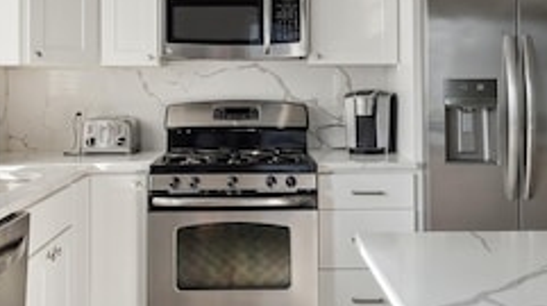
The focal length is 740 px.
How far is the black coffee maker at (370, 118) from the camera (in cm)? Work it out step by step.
Edge pixels: (370, 89), (370, 154)
True size: about 32.3 cm
Apparent size = 154 - 89 = 65 px
Depth = focal length * true size / apparent size = 740 * 32.3 / 65 = 367.7 cm
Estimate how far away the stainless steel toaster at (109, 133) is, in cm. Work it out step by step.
Edge pixels: (79, 136), (140, 136)
True size: about 30.6 cm
Apparent size = 140 - 79 = 61 px
Depth = focal length * true size / apparent size = 740 * 30.6 / 61 = 371.2 cm
